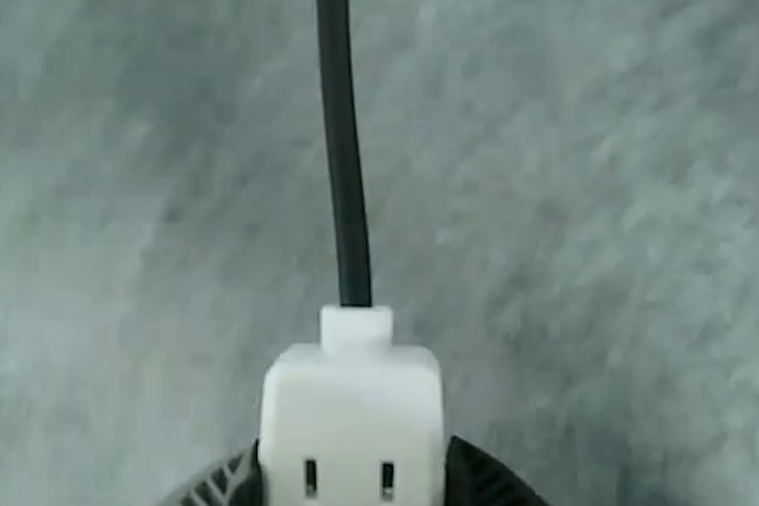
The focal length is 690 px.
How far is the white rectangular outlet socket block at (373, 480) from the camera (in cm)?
11.7
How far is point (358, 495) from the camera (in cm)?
11.6
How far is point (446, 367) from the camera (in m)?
0.213
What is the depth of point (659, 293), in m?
0.200
